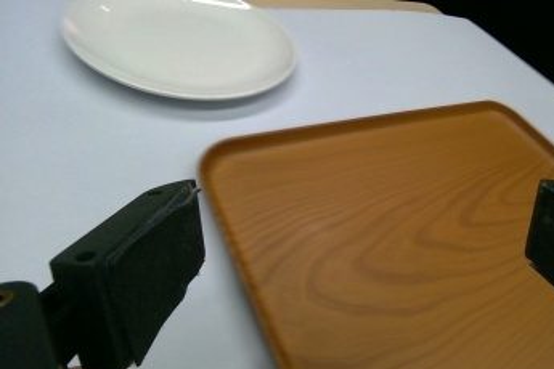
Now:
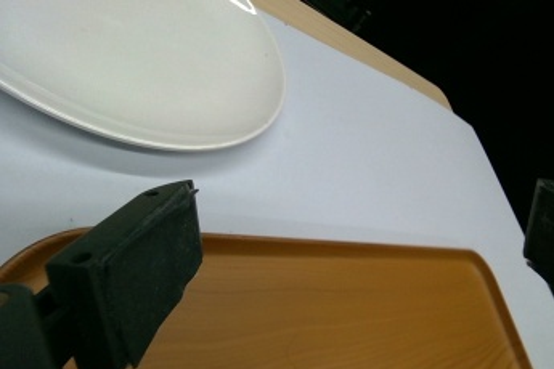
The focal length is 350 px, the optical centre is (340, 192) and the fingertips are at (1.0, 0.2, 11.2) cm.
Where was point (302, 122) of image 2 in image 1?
[316, 64]
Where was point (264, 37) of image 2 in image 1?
[265, 20]
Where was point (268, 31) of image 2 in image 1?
[266, 15]
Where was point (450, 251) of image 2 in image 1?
[467, 104]
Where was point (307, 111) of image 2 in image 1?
[317, 56]
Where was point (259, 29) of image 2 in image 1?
[259, 16]
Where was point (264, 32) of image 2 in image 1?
[263, 17]
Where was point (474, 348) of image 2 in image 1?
[513, 162]
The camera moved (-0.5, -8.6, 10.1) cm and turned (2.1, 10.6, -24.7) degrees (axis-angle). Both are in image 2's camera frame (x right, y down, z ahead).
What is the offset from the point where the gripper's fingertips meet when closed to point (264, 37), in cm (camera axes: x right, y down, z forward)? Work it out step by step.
Match in image 1: (265, 20)
Lens distortion: small
With the camera's turn undone = (265, 20) rotated by (-2.1, -10.6, 24.7) degrees = (278, 0)
Parallax in y = 0 - 37 = -37 px
Pixels from centre = 0 - 192 = -192 px
Depth = (focal length · move down - pixels from centre · move ahead) / parallax = (350 · (-8.6) - (-192) · 10.1) / (-37) = (-3010 - (-1939.2)) / (-37) = -1070.8 / (-37) = 28.9 cm
Right of the camera ≈ -6.4 cm
Down from the camera ≈ -12.9 cm
From the fingertips = (right, down, depth) - fingertips = (-6.4, -12.9, 28.9) - (1.0, 0.2, 11.2) = (-7.4, -13.1, 17.7) cm
Between the fingers? no
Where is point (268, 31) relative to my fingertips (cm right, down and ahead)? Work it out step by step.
Match in image 1: (266, 15)
Lens distortion: small
With the camera's turn undone = (266, 15) rotated by (-2.1, -10.6, 24.7) degrees = (281, -4)
Parallax in y = -4 - 31 = -35 px
Pixels from centre = -4 - 192 = -196 px
Depth = (focal length · move down - pixels from centre · move ahead) / parallax = (350 · (-8.6) - (-196) · 10.1) / (-35) = (-3010 - (-1979.6)) / (-35) = -1030.4 / (-35) = 29.4 cm
Right of the camera ≈ -6.1 cm
Down from the camera ≈ -13.7 cm
From the fingertips = (right, down, depth) - fingertips = (-6.1, -13.7, 29.4) - (1.0, 0.2, 11.2) = (-7.1, -13.9, 18.2) cm
Between the fingers? no
